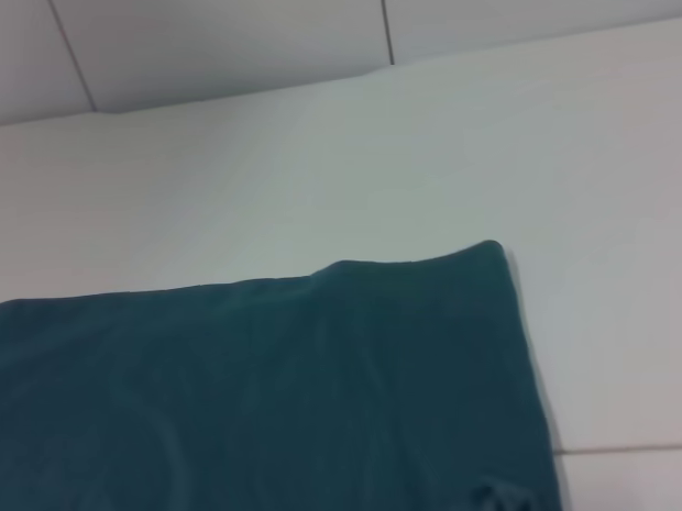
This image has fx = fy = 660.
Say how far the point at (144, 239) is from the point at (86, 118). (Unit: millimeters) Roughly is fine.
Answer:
394
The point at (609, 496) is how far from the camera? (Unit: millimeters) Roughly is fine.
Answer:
281
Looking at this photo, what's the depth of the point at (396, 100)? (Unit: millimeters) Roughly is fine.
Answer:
721
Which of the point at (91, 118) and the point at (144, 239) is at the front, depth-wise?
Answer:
point at (144, 239)
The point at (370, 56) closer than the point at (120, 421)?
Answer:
no
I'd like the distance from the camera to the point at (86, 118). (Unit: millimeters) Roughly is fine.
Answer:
872
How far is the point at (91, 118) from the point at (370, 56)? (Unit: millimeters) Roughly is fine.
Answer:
367
